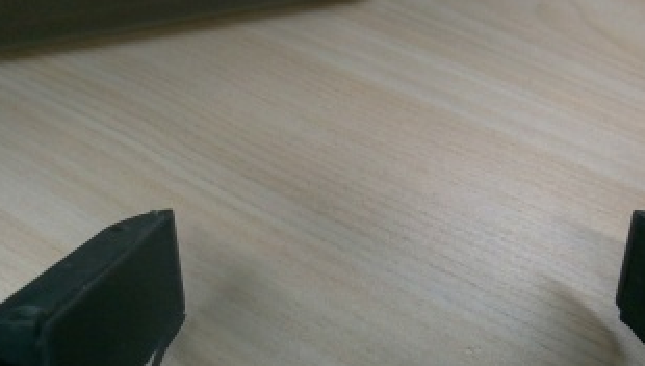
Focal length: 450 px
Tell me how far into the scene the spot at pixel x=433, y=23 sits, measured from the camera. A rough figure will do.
In camera coordinates, the spot at pixel x=433, y=23 has a depth of 0.15 m.
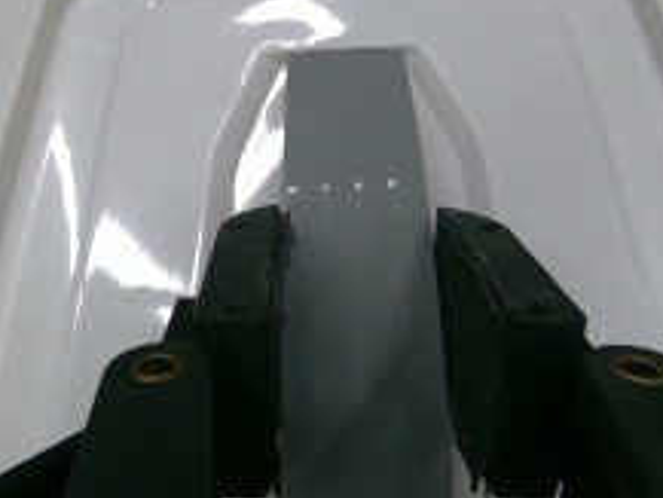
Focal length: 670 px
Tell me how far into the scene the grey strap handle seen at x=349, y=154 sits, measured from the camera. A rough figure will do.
In camera coordinates, the grey strap handle seen at x=349, y=154 has a depth of 0.11 m.
